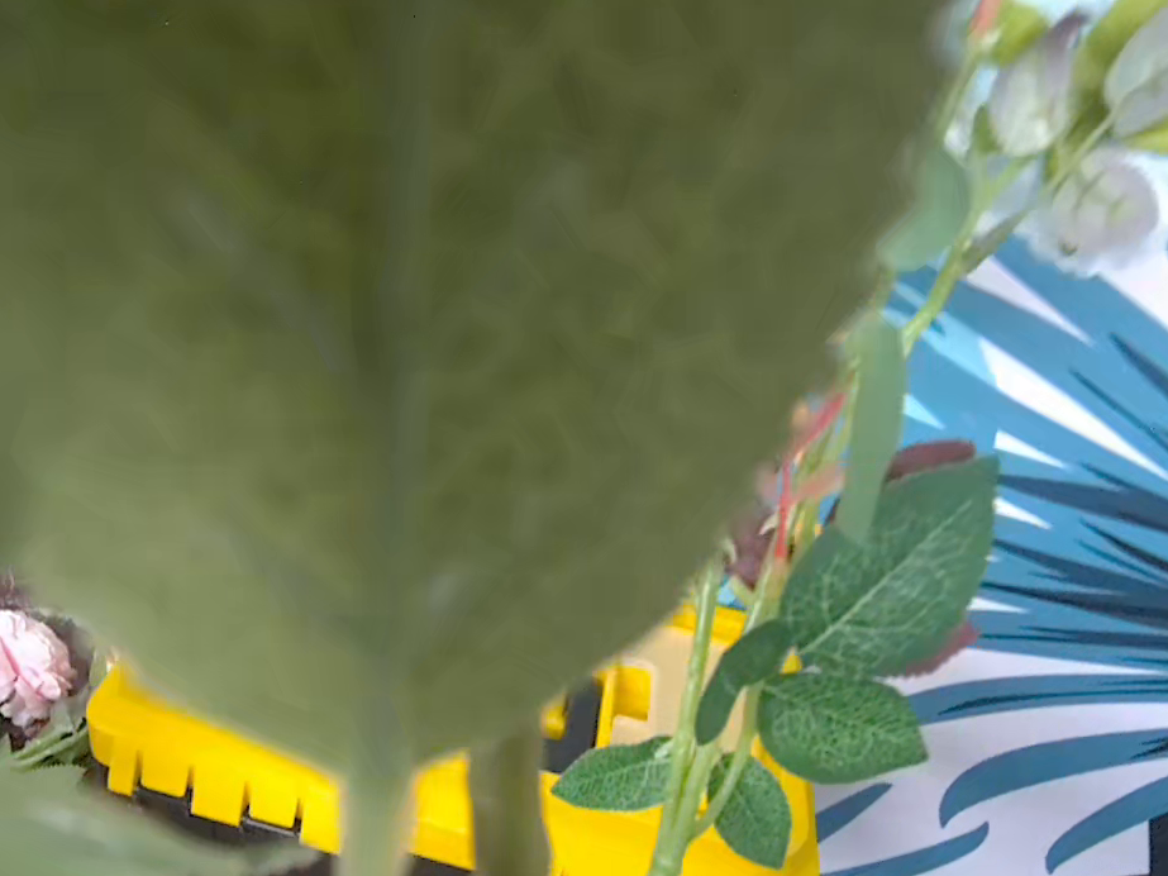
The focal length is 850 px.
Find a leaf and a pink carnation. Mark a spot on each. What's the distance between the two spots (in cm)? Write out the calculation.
Leaf: pixel (835, 725), depth ≈ 20.5 cm
Pink carnation: pixel (18, 651), depth ≈ 54.7 cm
Difference across the image ≈ 38.6 cm
Depth difference = 54.7 − 20.5 = 34.2 cm
Distance = √(difference across the image² + depth difference²) = √(38.6² + 34.2²) = 51.6 cm
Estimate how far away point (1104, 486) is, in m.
0.40
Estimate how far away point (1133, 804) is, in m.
0.48
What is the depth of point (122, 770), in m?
0.41
